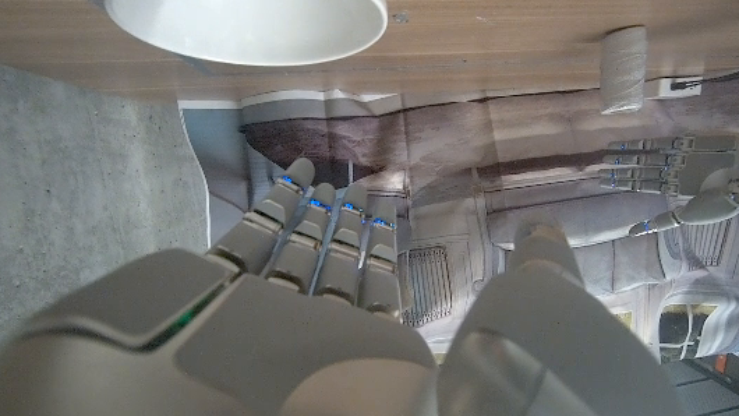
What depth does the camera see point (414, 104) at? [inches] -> around 32.7 in
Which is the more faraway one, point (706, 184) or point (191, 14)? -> point (706, 184)
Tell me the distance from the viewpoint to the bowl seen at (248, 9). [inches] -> around 8.5 in
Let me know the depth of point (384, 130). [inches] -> around 32.8 in
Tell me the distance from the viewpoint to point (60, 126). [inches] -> around 20.0 in
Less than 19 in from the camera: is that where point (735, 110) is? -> nope
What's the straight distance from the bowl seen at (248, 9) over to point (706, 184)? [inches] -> around 24.5 in
